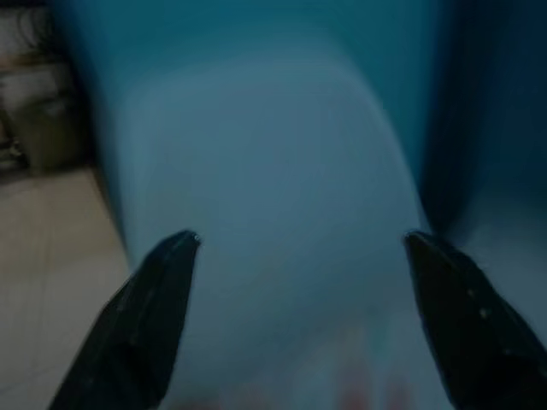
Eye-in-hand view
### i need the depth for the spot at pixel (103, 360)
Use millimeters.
approximately 67 mm

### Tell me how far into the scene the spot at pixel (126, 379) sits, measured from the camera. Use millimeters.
approximately 70 mm

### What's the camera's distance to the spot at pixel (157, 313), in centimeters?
approximately 7.7 cm

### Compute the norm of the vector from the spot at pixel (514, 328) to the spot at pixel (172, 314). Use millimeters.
approximately 75 mm

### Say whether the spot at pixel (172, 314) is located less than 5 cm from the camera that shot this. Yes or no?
no

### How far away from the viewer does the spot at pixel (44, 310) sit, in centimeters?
approximately 84.9 cm

